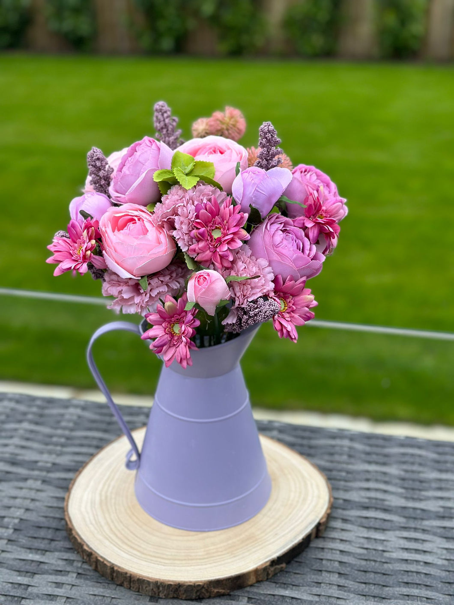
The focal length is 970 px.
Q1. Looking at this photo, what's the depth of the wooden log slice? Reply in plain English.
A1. In camera coordinates, the wooden log slice has a depth of 973 mm.

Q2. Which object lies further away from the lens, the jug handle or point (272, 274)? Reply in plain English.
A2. Of the jug handle and point (272, 274), the more distant from the viewpoint is the jug handle.

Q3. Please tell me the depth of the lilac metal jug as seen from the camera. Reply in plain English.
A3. By my estimate, the lilac metal jug is 977 mm from the camera.

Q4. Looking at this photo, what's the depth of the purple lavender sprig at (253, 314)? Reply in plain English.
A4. The photo places the purple lavender sprig at (253, 314) at a depth of 863 mm.

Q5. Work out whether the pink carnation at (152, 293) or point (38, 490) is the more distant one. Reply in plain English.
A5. Between the pink carnation at (152, 293) and point (38, 490), the object deeper in the scene is point (38, 490).

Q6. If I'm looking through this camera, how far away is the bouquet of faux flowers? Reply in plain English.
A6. The estimated depth of the bouquet of faux flowers from the camera is 853 mm.

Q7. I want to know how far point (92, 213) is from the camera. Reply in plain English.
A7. The distance from the camera to point (92, 213) is 907 mm.

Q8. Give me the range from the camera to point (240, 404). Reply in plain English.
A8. The distance from the camera to point (240, 404) is 1000 mm.

